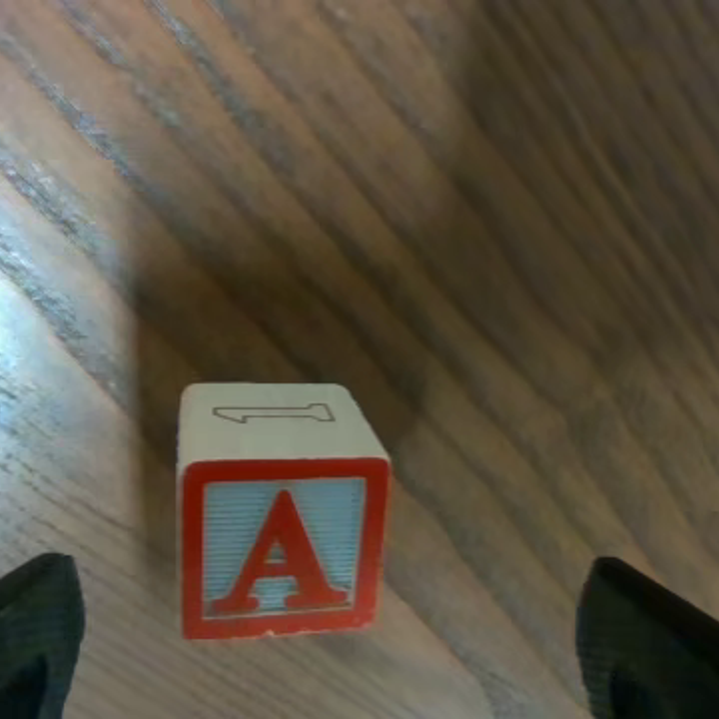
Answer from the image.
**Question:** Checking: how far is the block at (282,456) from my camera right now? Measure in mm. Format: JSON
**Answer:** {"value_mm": 88}

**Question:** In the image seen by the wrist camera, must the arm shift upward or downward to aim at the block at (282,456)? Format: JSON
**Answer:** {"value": "up"}

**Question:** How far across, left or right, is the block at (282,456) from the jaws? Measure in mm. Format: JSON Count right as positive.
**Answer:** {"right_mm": -5}

